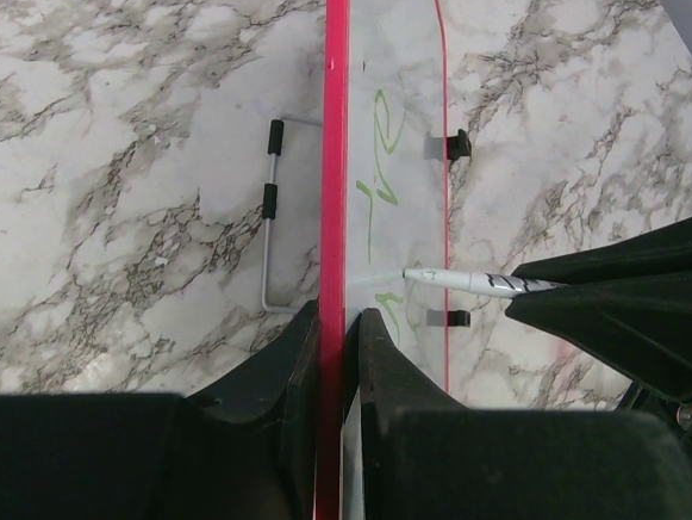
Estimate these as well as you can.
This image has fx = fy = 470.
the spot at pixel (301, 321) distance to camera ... 126 mm
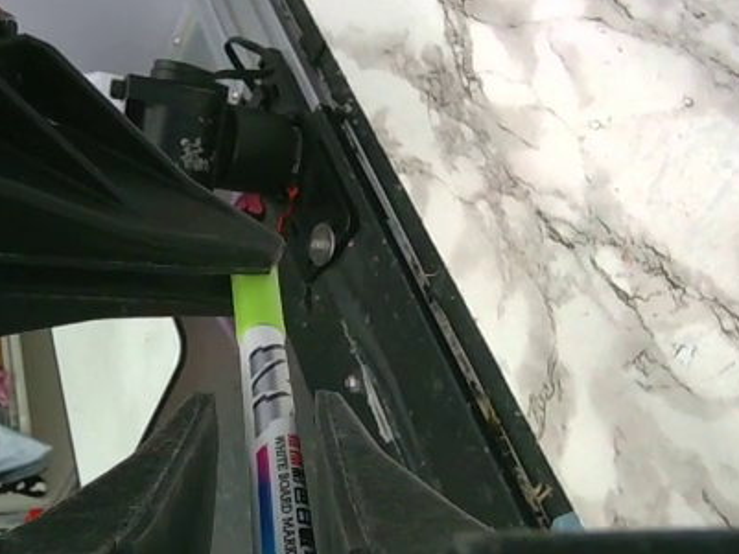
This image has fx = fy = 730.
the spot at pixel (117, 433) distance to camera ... 769 mm
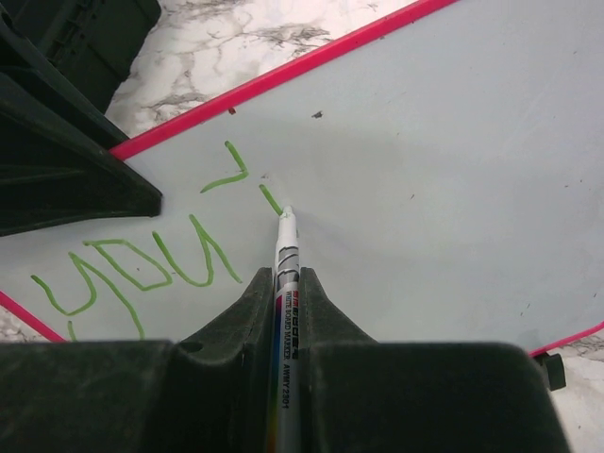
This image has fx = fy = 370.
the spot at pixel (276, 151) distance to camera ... 169 mm
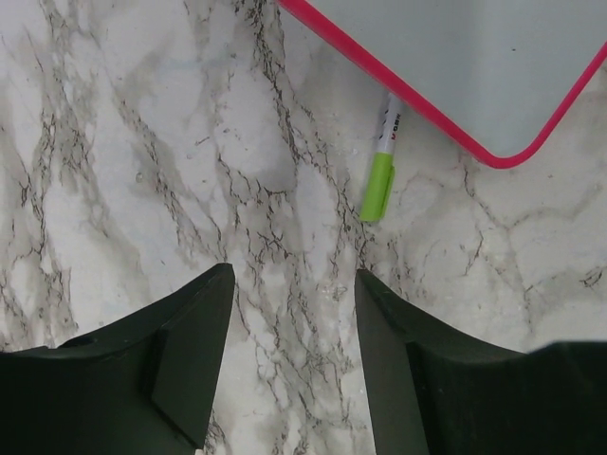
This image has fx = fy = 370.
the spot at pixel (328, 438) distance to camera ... 262 mm
